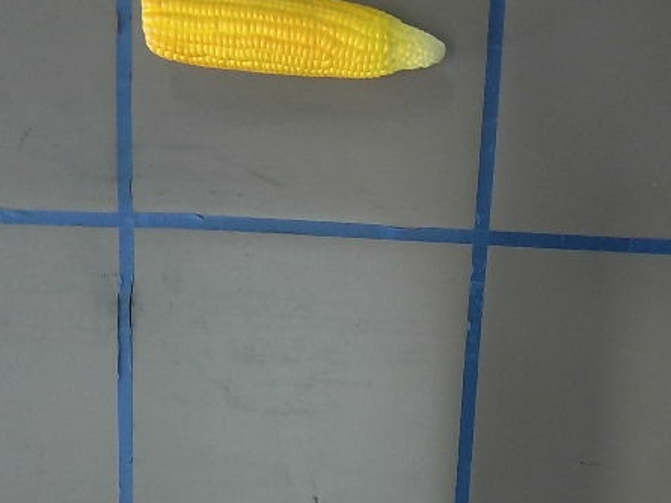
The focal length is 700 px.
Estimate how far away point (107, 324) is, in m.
0.487
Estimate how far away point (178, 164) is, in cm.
46.9
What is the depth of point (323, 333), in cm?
48.0
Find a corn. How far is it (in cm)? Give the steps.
Pixel: (201, 21)
Endpoints: (142, 13), (444, 54)
Span in the image = sqrt((444 - 142)**2 + (54 - 13)**2) = 305 px
True span ~ 18.3 cm
Distance = focal length * true span / span in the image = 700 * 18.3 / 305 = 42.0 cm
